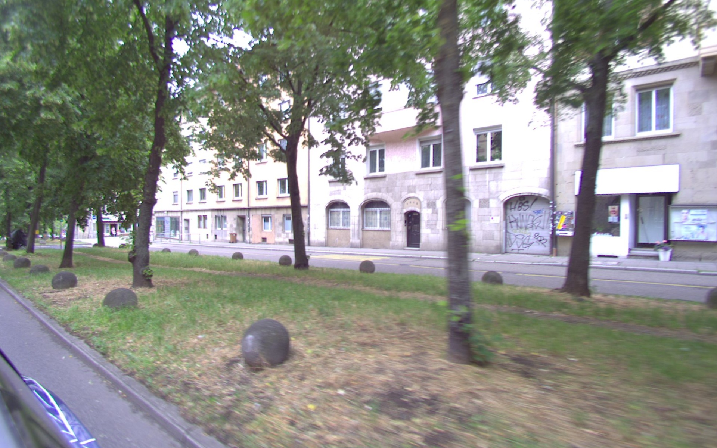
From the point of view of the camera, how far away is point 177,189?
42764mm

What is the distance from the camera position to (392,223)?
2184 centimetres

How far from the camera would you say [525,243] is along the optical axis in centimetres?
1727

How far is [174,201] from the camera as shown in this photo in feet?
146

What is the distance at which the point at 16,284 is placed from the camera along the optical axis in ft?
31.7

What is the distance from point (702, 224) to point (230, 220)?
31.8 m

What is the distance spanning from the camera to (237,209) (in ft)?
109

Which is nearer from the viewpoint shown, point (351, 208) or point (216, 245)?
point (351, 208)

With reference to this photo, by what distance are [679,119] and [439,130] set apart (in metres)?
15.4

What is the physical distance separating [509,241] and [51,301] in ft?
55.6

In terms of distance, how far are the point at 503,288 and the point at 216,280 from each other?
6.84 m

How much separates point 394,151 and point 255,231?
15.3 metres

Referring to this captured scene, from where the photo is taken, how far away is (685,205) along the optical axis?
13415 mm

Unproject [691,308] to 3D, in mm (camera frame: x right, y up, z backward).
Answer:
(5597, -1382, -6168)

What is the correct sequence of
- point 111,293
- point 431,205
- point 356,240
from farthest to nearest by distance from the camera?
point 356,240
point 431,205
point 111,293

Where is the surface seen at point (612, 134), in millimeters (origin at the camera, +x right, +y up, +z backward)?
(10427, 3437, -14946)

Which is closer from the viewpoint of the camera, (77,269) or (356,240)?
(77,269)

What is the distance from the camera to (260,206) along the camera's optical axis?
102 feet

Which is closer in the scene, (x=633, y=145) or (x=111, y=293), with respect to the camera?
(x=111, y=293)

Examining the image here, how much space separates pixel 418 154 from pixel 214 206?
2343 centimetres

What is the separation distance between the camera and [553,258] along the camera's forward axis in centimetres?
1523

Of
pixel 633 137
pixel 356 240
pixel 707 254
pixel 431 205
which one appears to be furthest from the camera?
pixel 356 240

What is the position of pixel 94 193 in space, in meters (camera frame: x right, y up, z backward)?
(-8.26, 0.90, -11.92)
